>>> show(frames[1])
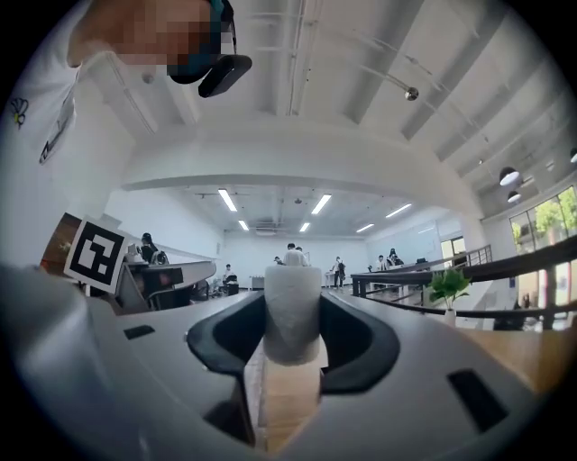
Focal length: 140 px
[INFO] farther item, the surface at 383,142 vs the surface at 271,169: surface at 383,142
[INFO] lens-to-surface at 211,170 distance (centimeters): 143
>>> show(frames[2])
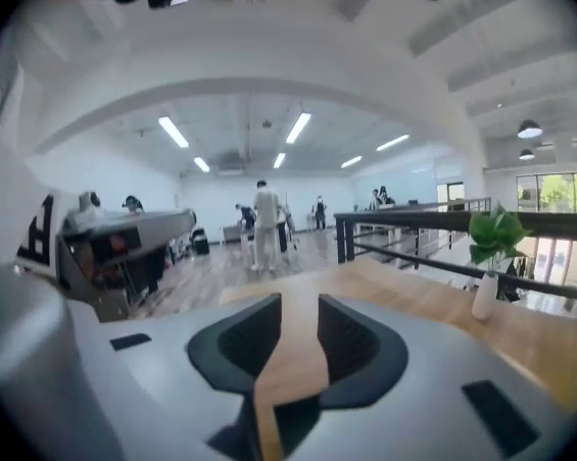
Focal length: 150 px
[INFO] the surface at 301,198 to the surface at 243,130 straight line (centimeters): 328
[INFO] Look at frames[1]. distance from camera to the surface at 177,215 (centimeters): 310
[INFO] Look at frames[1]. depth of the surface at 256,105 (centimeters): 173
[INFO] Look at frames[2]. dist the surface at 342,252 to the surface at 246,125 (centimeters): 401
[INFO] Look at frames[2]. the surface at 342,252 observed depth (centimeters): 130
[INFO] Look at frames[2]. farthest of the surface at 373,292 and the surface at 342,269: surface at 342,269
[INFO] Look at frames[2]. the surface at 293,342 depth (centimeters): 35
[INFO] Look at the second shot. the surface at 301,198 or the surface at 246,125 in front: surface at 246,125
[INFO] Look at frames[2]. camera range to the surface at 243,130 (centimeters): 370
